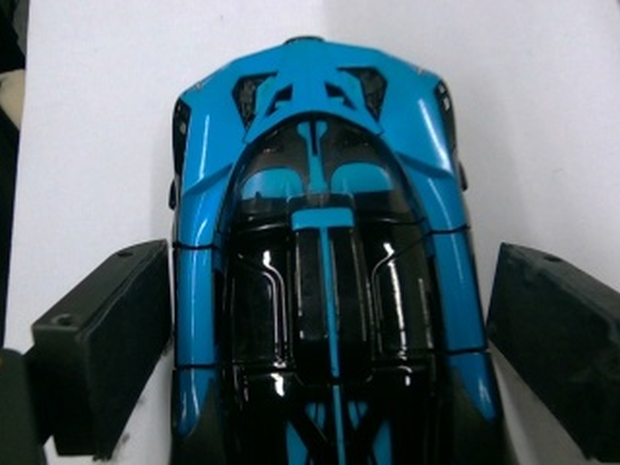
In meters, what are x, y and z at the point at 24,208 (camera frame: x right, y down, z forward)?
(-0.084, -0.007, 0.118)

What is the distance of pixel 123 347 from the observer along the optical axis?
2.71 inches

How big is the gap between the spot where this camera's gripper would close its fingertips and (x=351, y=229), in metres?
0.043

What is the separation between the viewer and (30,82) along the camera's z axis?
0.132 meters

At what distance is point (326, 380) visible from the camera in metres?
0.064

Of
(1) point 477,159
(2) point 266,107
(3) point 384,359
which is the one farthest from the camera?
(1) point 477,159

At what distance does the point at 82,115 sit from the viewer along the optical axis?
12.8cm

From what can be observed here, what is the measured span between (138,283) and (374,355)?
0.140 feet

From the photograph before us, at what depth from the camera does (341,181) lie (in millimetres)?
92

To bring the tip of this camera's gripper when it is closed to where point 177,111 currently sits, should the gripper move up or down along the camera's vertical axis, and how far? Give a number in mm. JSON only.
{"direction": "up", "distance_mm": 33}

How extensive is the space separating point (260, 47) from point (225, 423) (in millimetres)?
114

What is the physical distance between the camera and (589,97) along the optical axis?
0.129m

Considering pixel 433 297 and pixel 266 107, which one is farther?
pixel 266 107

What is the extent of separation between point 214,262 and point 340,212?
0.104ft

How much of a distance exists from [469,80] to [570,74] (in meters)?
0.030

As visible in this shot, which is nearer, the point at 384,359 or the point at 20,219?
the point at 384,359

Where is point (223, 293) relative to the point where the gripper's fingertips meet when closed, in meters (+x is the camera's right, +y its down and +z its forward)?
(-0.020, 0.006, -0.029)

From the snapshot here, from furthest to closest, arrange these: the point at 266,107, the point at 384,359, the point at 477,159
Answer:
1. the point at 477,159
2. the point at 266,107
3. the point at 384,359

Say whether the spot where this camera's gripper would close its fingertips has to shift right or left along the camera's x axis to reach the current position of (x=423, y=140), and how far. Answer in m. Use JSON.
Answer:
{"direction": "right", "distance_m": 0.022}

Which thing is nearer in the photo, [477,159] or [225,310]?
[225,310]

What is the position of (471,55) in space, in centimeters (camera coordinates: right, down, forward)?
(5.0, -5.6, 13.4)

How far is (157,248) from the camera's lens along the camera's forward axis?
0.084 meters

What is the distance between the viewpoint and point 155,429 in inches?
3.86

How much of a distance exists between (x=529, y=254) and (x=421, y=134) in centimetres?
3.4

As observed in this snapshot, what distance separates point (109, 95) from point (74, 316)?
94mm

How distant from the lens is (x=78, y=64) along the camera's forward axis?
13.4 cm

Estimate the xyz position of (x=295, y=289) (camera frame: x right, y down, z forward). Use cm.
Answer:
(-0.2, 0.9, 6.8)
